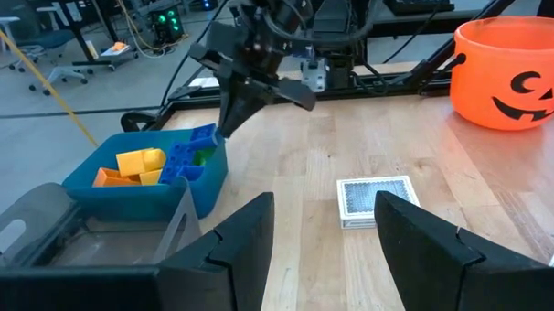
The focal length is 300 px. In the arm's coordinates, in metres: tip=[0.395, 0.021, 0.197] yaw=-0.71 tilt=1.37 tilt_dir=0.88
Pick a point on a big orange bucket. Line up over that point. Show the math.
Big orange bucket: pixel (512, 69)
Where the gripper would land: below the image
Offset right in the image ≈ 0.270 m
Offset up in the image ≈ 0.302 m
Image right, in the arm's axes = (cos(yaw), sin(yaw)) = (cos(-0.71), sin(-0.71)) = (0.758, -0.652)
Image up, in the arm's axes = (-sin(yaw), cos(yaw)) = (0.652, 0.758)
Move = offset right * image right + offset up * image up = 0.270 * (0.758, -0.652) + 0.302 * (0.652, 0.758) = (0.402, 0.053) m
Target = tip + move = (0.395, 0.021) + (0.402, 0.053) = (0.797, 0.074) m
Distance to move = sqrt(0.402^2 + 0.053^2) = 0.405 m
Lined up before moving (within 0.02 m)? 0.405 >= 0.02, so no
